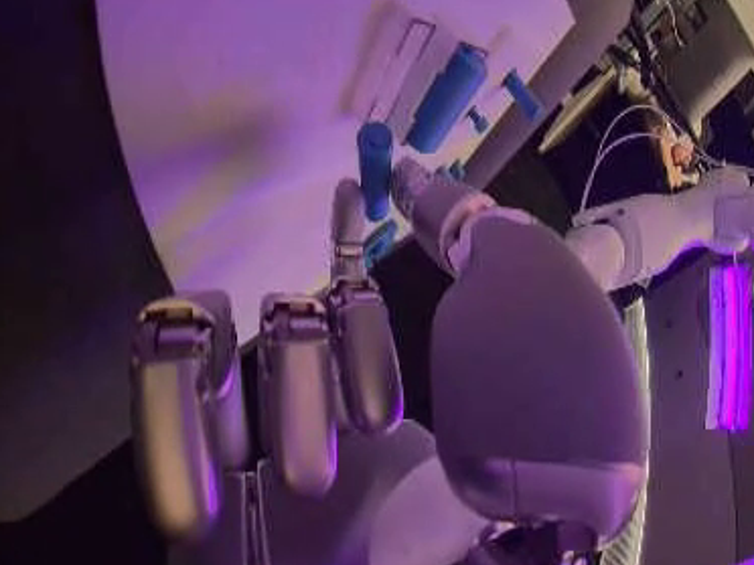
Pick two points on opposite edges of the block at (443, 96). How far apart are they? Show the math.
Real size ~ 2.6 cm
Edge pixels: (428, 87), (467, 110)
Apparent size = sqrt((467 - 428)**2 + (110 - 87)**2) = 45 px
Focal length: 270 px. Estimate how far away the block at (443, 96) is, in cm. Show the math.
Depth = focal length * real size / apparent size = 270 * 2.6 / 45 = 15.6 cm
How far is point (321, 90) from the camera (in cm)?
11.8
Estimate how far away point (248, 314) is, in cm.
24.8
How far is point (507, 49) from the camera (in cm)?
19.5
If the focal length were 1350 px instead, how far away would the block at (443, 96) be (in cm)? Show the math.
Depth = focal length * real size / apparent size = 1350 * 2.6 / 45 = 78.0 cm
